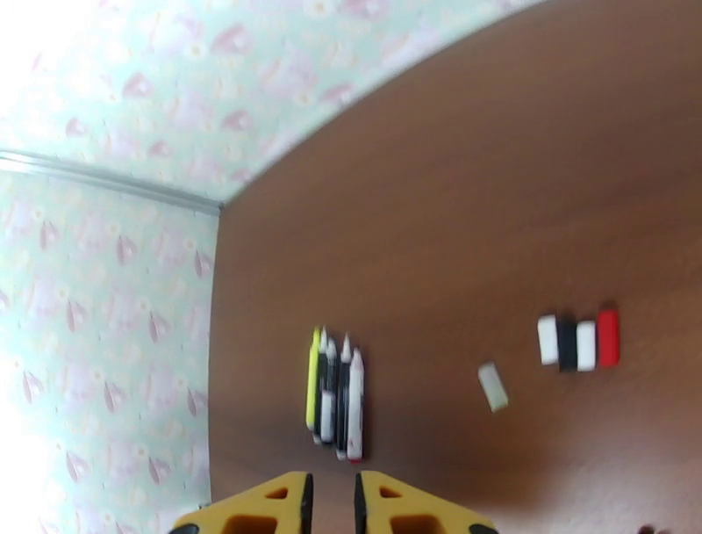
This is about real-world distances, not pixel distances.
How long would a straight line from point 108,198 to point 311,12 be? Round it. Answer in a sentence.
I'd say 60 centimetres.
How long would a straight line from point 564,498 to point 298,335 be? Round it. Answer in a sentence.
I'd say 39 centimetres.
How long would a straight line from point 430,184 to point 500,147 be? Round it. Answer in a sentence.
I'd say 9 centimetres.
